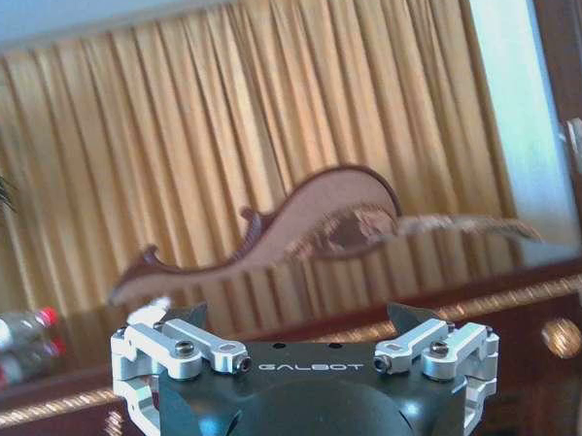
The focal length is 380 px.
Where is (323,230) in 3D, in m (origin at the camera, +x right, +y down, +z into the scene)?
(0.151, 0.060, 1.807)

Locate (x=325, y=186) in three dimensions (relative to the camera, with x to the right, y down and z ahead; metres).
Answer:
(0.186, -0.167, 2.045)

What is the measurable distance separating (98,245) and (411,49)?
253.5 centimetres

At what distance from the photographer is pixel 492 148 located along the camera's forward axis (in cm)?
264.5

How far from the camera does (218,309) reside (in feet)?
1.959

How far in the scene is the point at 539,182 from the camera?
200.2 centimetres

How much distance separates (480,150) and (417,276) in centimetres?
247.2

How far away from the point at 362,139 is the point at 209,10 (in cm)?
135.0

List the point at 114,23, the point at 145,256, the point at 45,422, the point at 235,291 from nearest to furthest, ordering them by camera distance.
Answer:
the point at 45,422, the point at 235,291, the point at 145,256, the point at 114,23

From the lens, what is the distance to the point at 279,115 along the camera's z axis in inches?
102.70

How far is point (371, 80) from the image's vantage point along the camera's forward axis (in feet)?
8.625

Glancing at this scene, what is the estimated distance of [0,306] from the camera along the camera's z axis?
250.5cm

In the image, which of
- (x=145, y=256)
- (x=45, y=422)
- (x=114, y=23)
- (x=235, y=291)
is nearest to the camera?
(x=45, y=422)

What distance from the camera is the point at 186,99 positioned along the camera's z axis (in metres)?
2.548

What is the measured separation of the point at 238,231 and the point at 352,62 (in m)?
1.396

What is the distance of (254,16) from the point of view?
257.9cm

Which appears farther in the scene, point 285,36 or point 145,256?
point 285,36

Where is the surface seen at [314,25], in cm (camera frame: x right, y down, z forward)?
(15.8, -131.9, 260.5)

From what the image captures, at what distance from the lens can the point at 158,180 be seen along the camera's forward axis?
8.395ft

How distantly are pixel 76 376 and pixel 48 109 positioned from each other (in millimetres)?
2638

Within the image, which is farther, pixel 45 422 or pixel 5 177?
pixel 5 177

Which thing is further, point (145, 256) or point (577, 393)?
point (145, 256)

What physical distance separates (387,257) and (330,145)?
202.7 centimetres
